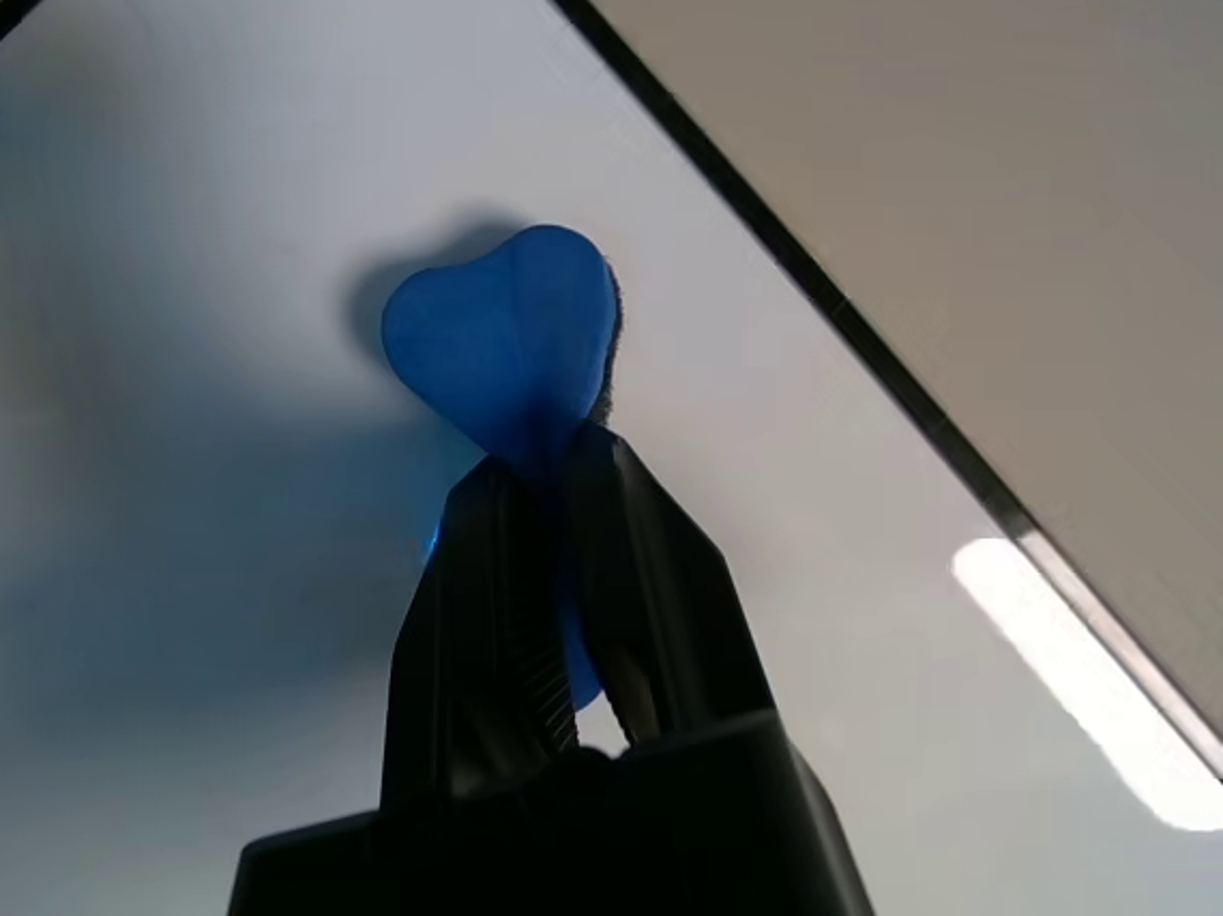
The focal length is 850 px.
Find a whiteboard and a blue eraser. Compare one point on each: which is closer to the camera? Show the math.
Whiteboard: at (237, 533), depth ≈ 16.2 cm
Blue eraser: at (505, 333), depth ≈ 12.9 cm
Comparison: 12.9 < 16.2
Closer to the camera: blue eraser
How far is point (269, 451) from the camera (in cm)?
16.0
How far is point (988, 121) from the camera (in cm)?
15.0
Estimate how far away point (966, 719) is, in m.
0.154
